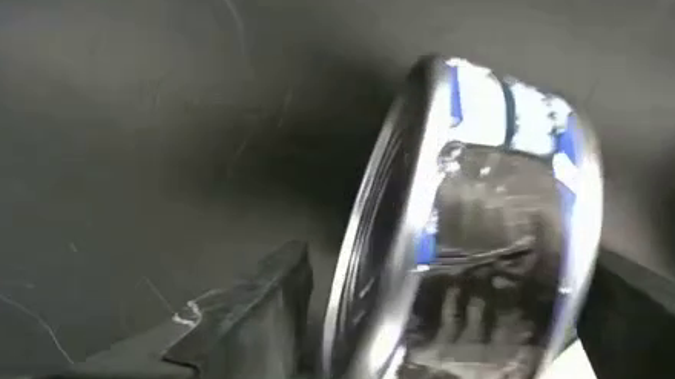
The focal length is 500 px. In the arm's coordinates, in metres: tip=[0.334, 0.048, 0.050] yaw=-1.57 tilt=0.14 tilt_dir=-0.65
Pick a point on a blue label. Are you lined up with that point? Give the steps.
Blue label: at (497, 171)
Where the gripper would land: (450, 265)
Offset right in the image ~ 0.004 m
Offset up in the image ~ 0.025 m
Image right, in the arm's axes = (cos(yaw), sin(yaw)) = (cos(-1.57), sin(-1.57)) = (0.001, -1.000)
Image up, in the arm's axes = (-sin(yaw), cos(yaw)) = (1.000, 0.001)
Move = offset right * image right + offset up * image up = 0.004 * (0.001, -1.000) + 0.025 * (1.000, 0.001) = (0.025, -0.004) m
Goal = tip + move = (0.334, 0.048) + (0.025, -0.004) = (0.359, 0.044) m
Length of the move = sqrt(0.025**2 + (-0.004)**2) = 0.025 m
Lined up (within 0.02 m)? 0.025 >= 0.02, so no
